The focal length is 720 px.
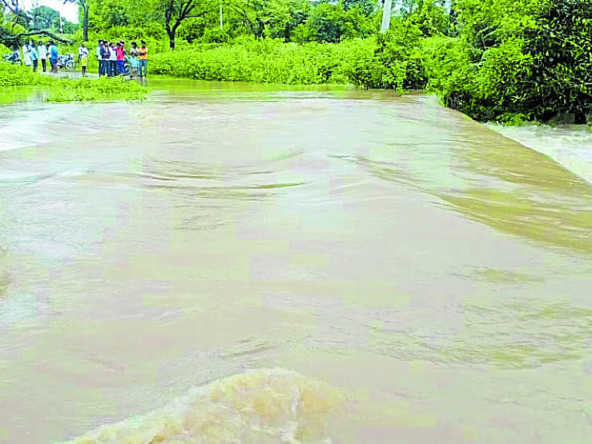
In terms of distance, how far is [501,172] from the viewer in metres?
6.88

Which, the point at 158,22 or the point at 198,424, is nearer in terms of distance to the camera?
the point at 198,424

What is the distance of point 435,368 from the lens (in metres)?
2.70

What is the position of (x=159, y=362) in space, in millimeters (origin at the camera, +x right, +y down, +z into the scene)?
(-510, 523, 2655)

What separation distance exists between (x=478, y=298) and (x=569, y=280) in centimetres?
64

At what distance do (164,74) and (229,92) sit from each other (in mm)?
14391

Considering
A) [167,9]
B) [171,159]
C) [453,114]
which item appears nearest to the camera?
[171,159]

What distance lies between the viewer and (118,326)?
2.95m

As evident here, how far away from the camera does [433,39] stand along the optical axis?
1965 centimetres

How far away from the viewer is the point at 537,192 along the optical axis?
6.02 metres

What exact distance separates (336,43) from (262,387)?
33695 millimetres

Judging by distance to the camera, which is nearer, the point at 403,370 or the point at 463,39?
the point at 403,370

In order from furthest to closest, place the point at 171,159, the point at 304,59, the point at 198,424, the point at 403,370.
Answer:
the point at 304,59 → the point at 171,159 → the point at 403,370 → the point at 198,424

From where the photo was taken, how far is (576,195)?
610cm

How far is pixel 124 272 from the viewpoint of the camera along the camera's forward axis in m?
3.63

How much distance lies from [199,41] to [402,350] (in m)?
40.7

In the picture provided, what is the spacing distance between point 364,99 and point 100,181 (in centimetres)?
1053

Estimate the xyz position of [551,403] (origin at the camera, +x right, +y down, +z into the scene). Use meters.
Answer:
(0.86, 0.61, 2.48)

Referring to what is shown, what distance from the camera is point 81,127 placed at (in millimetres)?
10327

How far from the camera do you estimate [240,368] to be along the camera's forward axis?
2.61 meters

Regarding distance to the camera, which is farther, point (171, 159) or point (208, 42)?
point (208, 42)

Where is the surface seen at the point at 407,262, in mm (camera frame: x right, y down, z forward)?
(598, 218, 3903)

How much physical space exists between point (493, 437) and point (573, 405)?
0.38 m
